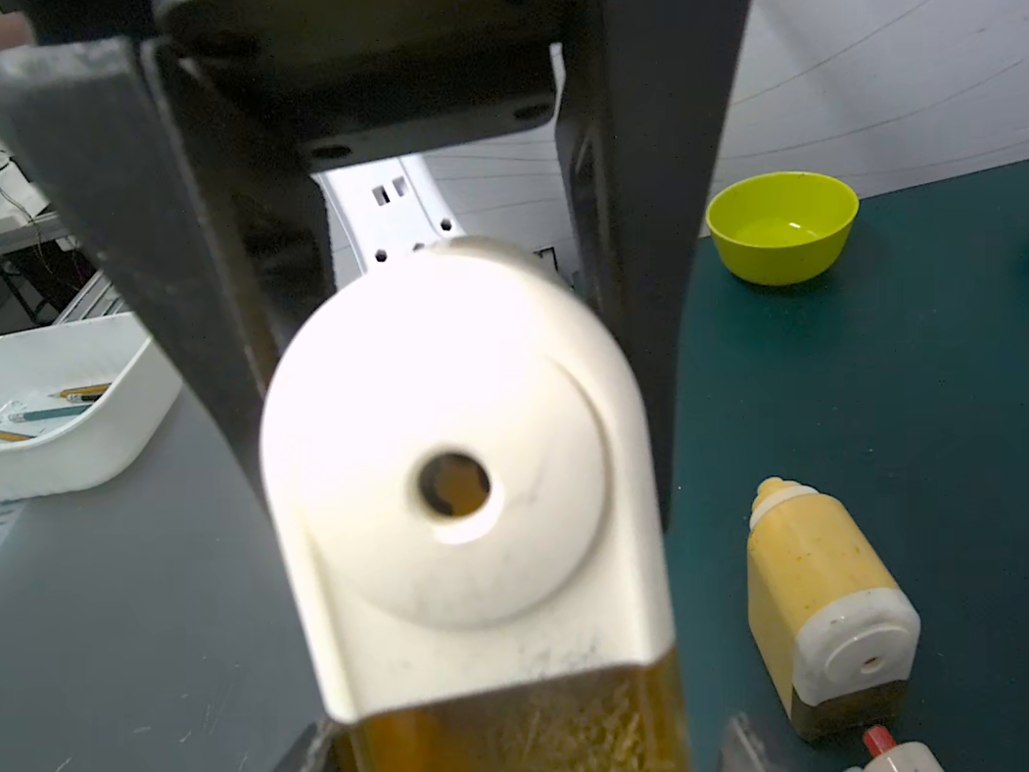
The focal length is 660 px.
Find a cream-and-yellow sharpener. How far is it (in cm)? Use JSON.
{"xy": [450, 437], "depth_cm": 7.1}
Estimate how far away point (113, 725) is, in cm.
37.6
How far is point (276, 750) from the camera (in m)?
0.344
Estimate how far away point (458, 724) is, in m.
0.083
